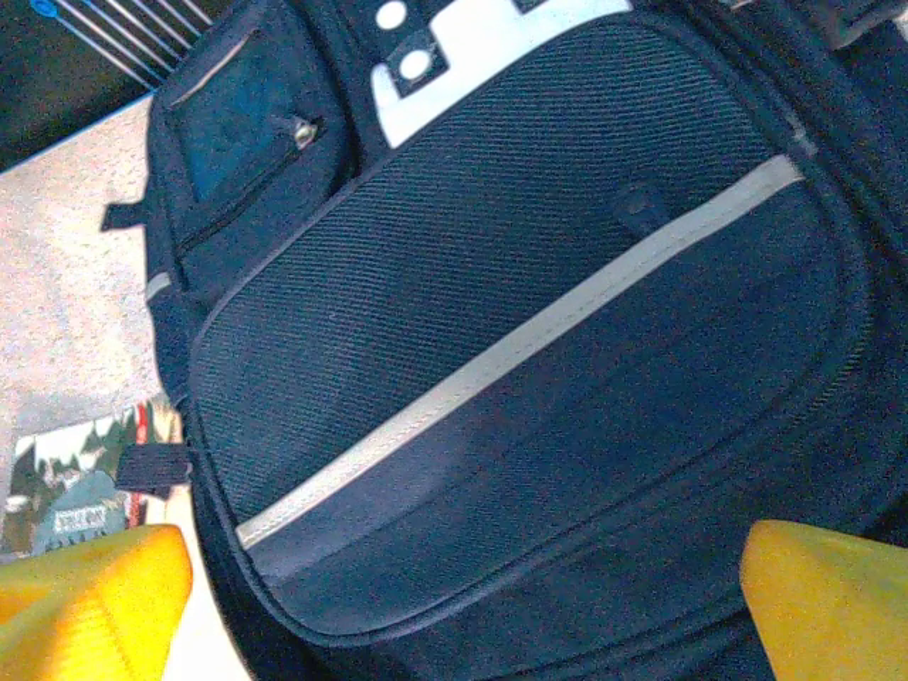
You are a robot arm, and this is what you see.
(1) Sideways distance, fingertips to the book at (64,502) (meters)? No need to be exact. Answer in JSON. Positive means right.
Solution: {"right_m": -0.29}
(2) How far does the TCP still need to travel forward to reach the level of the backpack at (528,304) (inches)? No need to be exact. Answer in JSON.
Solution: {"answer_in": 4}
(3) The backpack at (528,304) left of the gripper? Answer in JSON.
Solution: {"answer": false}
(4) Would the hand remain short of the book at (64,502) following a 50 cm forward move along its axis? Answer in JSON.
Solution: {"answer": false}
